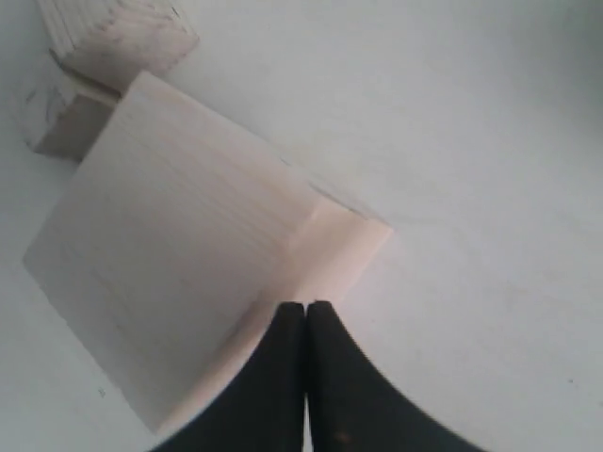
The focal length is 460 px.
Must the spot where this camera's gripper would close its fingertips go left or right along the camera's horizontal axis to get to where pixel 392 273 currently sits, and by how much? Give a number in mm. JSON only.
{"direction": "right", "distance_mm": 36}

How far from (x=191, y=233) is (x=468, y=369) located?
0.372 feet

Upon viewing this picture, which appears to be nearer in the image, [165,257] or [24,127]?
[165,257]

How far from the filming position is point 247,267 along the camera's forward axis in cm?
12.8

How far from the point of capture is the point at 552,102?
17.4 centimetres

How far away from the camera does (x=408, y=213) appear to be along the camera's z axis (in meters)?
0.190

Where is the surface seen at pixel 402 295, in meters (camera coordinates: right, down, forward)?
(0.041, 0.035, 0.186)

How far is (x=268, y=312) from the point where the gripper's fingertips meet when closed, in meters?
0.022

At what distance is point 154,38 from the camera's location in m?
0.231

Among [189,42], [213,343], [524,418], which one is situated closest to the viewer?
[213,343]

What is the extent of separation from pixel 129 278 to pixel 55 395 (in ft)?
0.519

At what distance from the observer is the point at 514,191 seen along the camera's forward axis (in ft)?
0.573

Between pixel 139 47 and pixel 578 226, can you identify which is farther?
pixel 139 47

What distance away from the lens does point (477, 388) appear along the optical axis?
17.1 cm

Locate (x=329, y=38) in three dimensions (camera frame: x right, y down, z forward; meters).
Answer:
(0.014, -0.079, 0.217)

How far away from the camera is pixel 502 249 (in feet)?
0.569

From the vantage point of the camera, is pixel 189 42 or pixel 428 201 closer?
pixel 428 201

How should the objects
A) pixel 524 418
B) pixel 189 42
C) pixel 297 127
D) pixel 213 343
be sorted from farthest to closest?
1. pixel 189 42
2. pixel 297 127
3. pixel 524 418
4. pixel 213 343

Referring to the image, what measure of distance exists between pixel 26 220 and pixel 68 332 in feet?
0.252

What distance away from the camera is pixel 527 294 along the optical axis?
168 millimetres

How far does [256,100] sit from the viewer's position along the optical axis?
229 mm

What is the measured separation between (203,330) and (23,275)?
0.201 m

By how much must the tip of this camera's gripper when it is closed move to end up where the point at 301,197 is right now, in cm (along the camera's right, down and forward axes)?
(-0.1, -3.6, 0.5)

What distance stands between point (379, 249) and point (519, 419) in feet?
0.254

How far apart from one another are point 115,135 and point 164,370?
78mm

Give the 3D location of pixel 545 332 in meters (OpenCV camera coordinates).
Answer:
(0.086, 0.044, 0.164)

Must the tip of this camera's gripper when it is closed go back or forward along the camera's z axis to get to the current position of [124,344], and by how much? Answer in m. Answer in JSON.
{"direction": "forward", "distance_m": 0.019}
